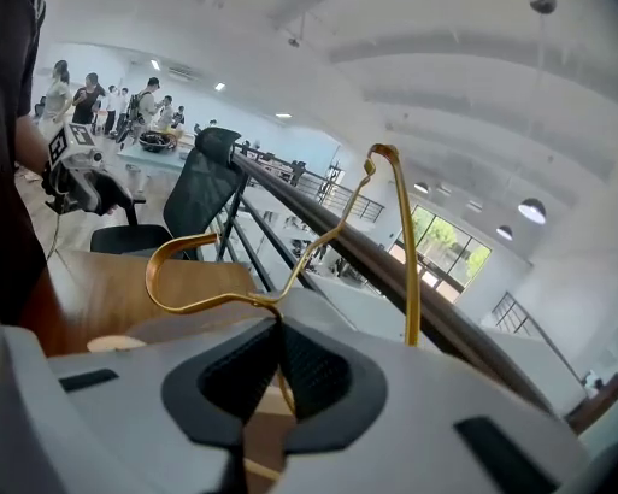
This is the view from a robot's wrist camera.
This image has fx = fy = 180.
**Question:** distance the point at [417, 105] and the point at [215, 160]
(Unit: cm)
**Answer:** 455.9 cm

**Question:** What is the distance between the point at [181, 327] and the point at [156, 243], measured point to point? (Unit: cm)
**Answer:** 81.4 cm

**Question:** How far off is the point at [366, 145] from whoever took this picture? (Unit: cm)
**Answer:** 508.7 cm

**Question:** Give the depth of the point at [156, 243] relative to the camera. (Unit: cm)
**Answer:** 81.8 cm

